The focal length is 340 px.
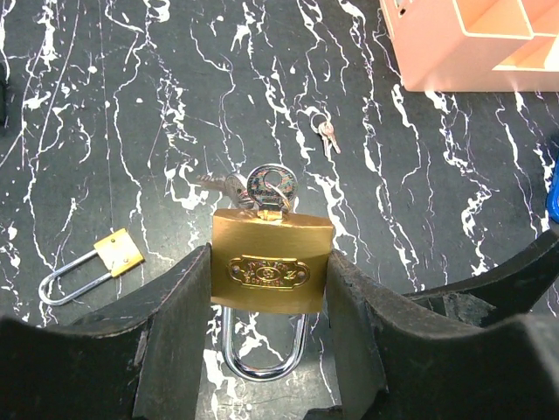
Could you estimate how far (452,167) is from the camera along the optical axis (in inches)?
14.67

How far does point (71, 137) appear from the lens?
28.1 cm

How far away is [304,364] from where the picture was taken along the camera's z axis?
282 mm

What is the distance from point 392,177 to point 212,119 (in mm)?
188

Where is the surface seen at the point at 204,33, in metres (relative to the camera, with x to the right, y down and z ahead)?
(-0.068, -0.177, 0.338)

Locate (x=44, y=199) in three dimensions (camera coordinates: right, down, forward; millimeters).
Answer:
(-178, -10, 264)

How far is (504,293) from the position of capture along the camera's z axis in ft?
0.59

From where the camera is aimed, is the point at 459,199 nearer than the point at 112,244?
No

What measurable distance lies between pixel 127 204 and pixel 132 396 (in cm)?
23.8

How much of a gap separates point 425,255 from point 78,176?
322 millimetres

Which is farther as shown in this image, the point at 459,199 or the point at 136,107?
the point at 459,199

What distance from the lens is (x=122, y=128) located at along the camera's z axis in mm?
294

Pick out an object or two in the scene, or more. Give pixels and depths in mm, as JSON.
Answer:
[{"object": "key", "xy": [271, 185], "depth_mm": 133}, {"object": "small brass padlock", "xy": [92, 267], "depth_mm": 260}]

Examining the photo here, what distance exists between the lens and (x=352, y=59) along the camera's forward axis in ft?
1.23

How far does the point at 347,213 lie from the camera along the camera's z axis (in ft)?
1.07

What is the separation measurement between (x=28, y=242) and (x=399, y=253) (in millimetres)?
315

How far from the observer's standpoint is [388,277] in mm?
320

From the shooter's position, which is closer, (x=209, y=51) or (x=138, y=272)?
(x=138, y=272)
